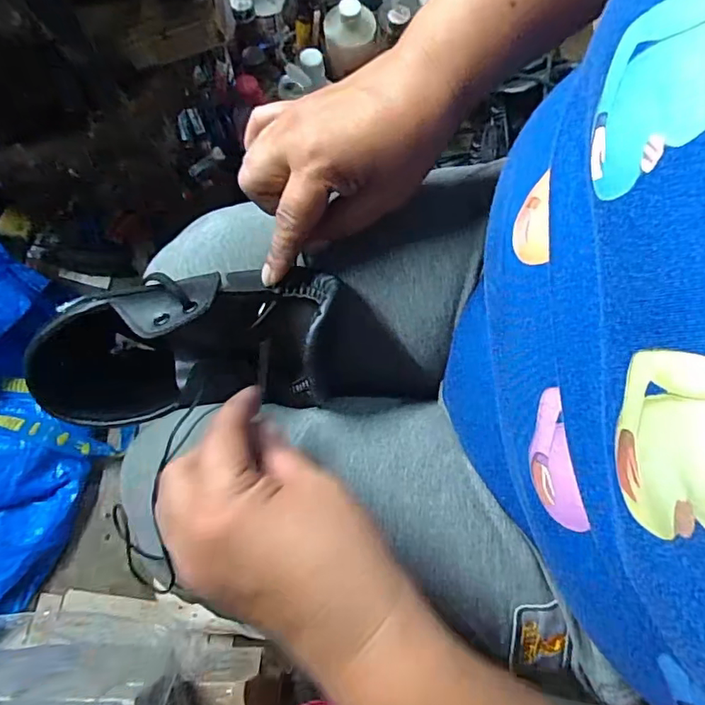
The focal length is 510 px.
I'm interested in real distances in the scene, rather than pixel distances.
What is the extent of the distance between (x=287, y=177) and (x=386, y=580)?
20.4 centimetres

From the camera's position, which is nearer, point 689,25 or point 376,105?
point 689,25

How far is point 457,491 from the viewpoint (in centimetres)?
28.3

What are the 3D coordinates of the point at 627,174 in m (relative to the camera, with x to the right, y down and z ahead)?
(0.080, -0.052, 0.150)

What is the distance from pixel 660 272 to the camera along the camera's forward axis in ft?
0.453

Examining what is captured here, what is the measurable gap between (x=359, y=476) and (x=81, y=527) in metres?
0.562

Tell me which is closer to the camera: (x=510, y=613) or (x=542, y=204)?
(x=542, y=204)

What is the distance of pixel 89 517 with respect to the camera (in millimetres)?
691

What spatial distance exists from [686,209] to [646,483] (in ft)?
0.249

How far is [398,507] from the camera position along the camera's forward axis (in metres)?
0.280

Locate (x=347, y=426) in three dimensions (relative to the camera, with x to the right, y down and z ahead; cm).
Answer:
(-0.3, 4.4, 30.8)

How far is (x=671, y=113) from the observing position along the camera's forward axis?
138 mm

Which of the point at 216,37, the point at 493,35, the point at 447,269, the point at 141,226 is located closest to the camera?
the point at 493,35

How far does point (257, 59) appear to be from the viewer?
0.667 meters

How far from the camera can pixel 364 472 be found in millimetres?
287

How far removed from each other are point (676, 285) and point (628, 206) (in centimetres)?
3.0

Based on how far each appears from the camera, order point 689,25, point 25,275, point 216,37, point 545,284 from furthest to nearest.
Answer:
point 25,275, point 216,37, point 545,284, point 689,25

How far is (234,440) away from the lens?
0.223 m

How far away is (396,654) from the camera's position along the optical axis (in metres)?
0.189

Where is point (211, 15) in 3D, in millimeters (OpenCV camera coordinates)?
(-130, -313, 477)

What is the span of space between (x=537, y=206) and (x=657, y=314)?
91mm

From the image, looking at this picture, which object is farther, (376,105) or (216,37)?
(216,37)

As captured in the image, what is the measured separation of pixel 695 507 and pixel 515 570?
16.0cm
